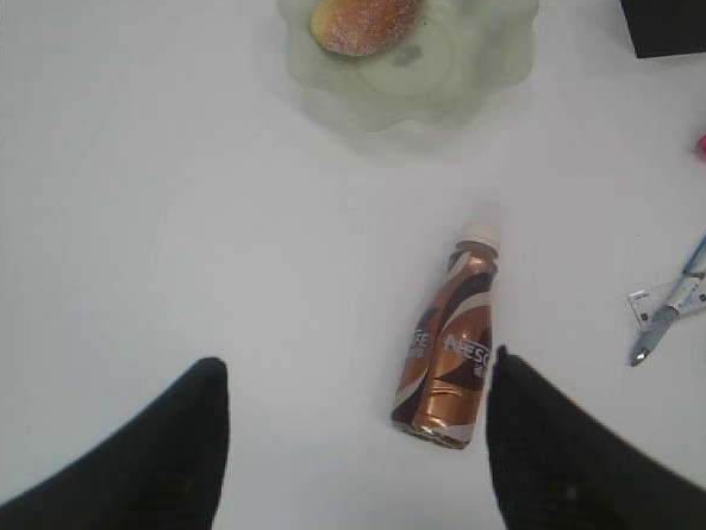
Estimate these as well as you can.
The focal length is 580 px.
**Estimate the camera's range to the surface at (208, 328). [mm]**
468 millimetres

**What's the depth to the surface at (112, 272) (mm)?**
481 millimetres

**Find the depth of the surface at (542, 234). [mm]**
487 millimetres

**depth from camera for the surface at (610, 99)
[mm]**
521 millimetres

